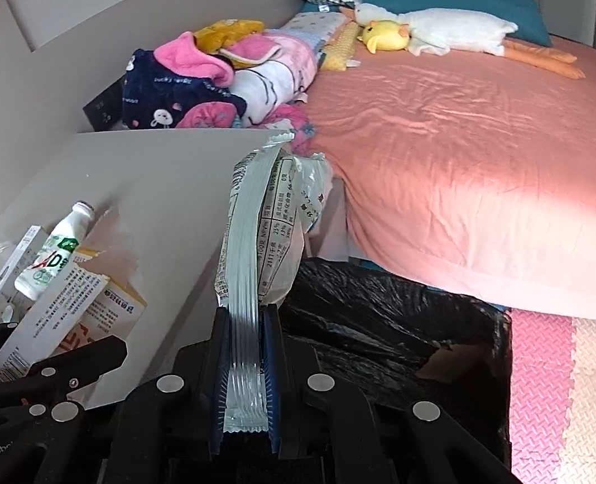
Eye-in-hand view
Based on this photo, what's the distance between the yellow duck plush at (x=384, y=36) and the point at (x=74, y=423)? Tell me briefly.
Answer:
The distance from the yellow duck plush at (x=384, y=36) to the point at (x=74, y=423) is 150.4 cm.
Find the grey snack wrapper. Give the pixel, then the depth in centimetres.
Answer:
(x=255, y=259), 12.4 cm
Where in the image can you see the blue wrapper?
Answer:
No blue wrapper in view, so I can't say.
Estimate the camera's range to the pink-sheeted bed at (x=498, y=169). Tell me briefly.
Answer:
The depth of the pink-sheeted bed at (x=498, y=169) is 75.7 cm.
